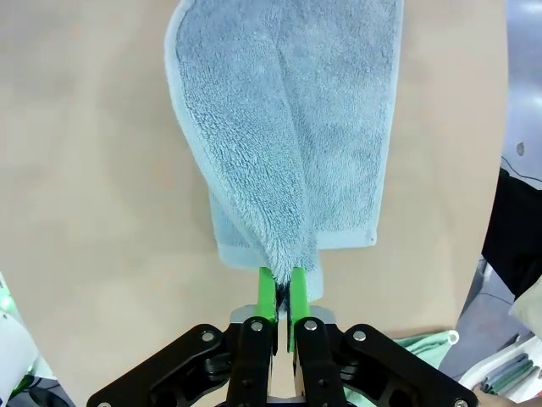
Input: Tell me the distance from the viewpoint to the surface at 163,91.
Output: Looks like 22.1 cm.
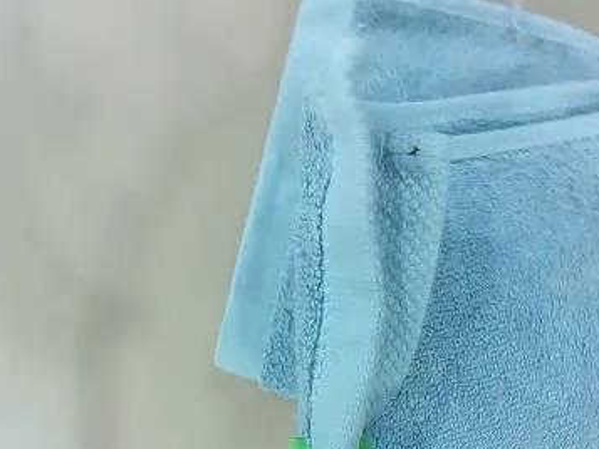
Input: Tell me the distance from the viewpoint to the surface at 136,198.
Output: Looks like 26.1 cm.
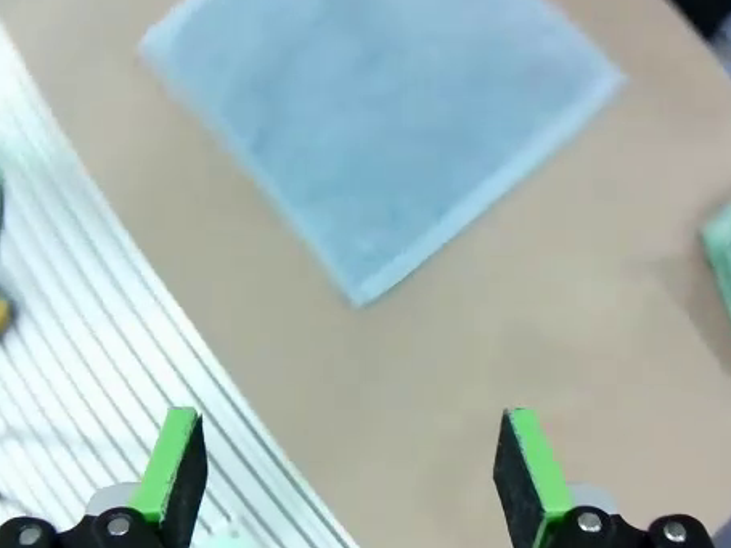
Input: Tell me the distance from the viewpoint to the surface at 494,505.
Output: Looks like 48.8 cm.
